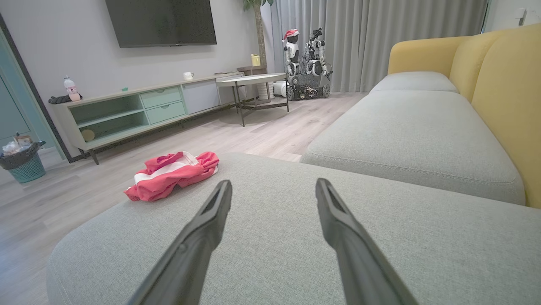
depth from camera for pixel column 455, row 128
Approx. 64.8 cm
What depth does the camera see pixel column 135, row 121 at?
Approx. 213.3 cm
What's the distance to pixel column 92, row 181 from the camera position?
Approx. 144.3 cm
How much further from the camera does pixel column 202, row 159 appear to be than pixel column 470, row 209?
Approx. 21.5 cm
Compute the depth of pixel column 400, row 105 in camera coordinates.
Approx. 95.2 cm
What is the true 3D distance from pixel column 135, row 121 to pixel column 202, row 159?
Approx. 207.8 cm
